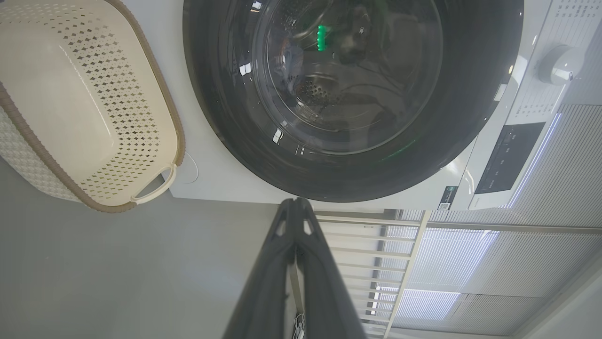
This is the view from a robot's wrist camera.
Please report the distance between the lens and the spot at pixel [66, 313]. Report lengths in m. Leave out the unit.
0.339
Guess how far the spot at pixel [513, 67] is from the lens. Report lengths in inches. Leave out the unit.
11.3
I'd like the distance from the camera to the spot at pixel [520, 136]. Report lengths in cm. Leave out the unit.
37.2
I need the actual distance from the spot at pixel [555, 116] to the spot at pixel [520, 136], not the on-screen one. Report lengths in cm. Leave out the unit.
5.9
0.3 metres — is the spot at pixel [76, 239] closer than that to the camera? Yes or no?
No
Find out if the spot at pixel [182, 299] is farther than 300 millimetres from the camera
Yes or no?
Yes
